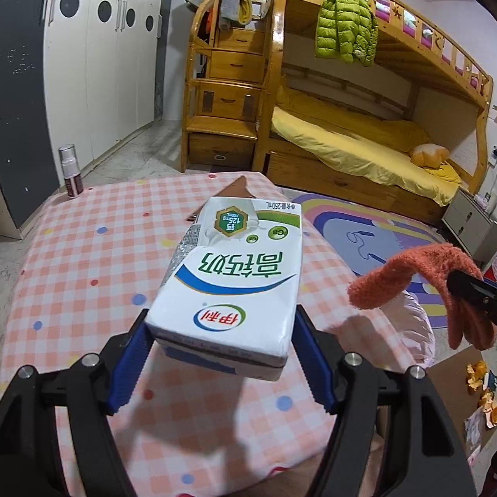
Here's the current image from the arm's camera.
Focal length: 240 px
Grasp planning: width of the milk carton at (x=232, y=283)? 63mm
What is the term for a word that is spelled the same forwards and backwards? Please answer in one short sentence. Such a word is called a palindrome.
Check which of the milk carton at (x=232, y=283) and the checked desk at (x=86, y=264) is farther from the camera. the checked desk
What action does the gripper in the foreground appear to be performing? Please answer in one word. Grasping
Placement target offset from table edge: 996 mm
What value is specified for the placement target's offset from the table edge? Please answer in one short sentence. The specified offset from the table edge is 996 mm.
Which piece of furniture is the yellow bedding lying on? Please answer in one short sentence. The yellow bedding is lying on the lower bunk of the wooden bunk bed.
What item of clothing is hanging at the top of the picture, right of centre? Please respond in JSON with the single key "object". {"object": "green puffer jacket"}
